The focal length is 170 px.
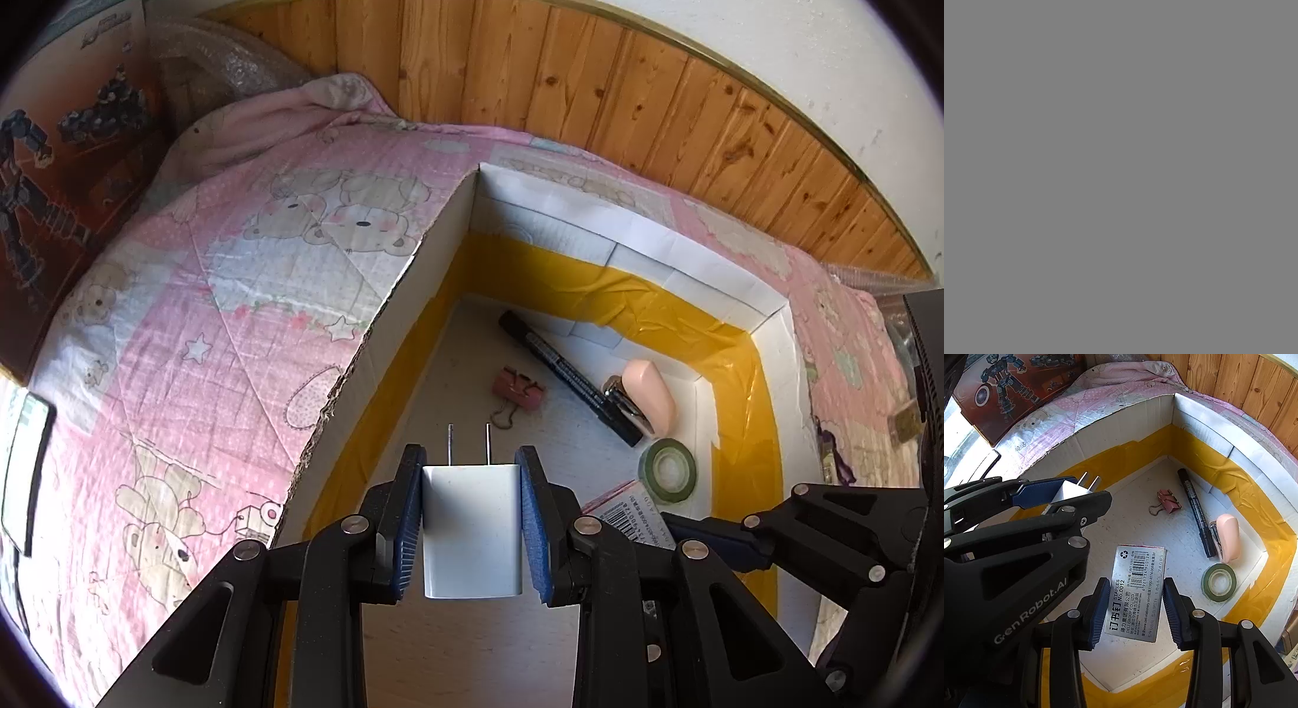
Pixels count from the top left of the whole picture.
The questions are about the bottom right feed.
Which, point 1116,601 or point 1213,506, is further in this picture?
point 1213,506

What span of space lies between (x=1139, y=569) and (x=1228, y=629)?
0.218ft

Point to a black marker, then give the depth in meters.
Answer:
(1197, 512), 0.202 meters

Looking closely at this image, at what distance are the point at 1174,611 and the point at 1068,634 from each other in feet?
0.176

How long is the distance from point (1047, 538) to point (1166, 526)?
0.148 meters

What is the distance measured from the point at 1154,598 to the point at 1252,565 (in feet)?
0.595

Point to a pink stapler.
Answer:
(1228, 538)

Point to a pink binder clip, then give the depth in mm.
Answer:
(1168,503), 206 mm

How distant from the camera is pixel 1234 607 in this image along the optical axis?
6.10 inches

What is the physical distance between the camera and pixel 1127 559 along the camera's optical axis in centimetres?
11.2

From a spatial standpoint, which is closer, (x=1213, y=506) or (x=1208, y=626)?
(x=1208, y=626)

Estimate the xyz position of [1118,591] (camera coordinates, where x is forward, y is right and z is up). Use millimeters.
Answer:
(105, -2, -39)

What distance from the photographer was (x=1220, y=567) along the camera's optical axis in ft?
0.568

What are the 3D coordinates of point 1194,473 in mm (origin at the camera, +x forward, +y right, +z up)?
(229, 111, 91)

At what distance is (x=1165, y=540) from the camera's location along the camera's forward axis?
19.2 cm

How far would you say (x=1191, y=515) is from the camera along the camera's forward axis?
0.204 meters

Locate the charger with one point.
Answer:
(1069,493)

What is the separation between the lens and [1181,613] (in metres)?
0.072

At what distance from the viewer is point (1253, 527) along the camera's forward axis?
0.620 ft

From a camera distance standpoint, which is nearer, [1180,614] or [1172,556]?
[1180,614]

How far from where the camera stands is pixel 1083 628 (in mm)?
68

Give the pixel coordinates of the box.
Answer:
(1244, 463)

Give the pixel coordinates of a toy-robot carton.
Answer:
[1008,389]
